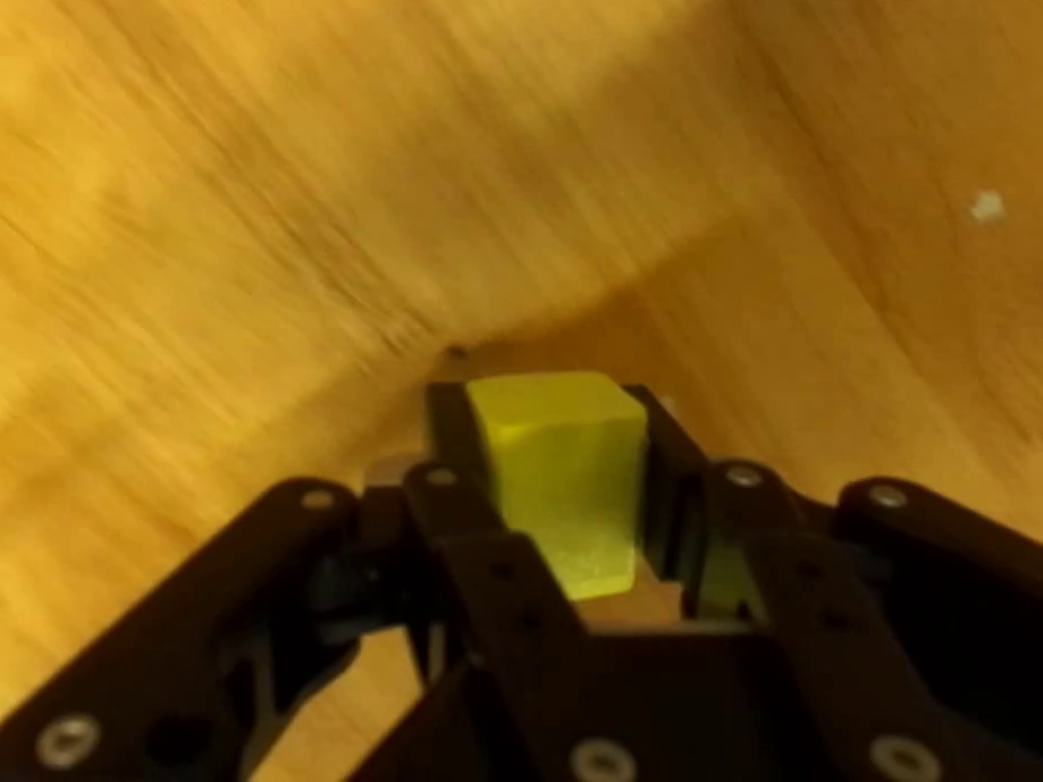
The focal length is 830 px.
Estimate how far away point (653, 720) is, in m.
0.078
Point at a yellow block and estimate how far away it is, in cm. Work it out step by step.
Location: (561, 420)
Endpoints: (552, 373), (585, 598)
Size in pixels = sqrt((585 - 552)**2 + (598 - 373)**2) = 227 px
True size ~ 4.3 cm
Depth = focal length * true size / size in pixels = 830 * 4.3 / 227 = 15.7 cm
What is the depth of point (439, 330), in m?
0.198
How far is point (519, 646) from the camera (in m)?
0.083
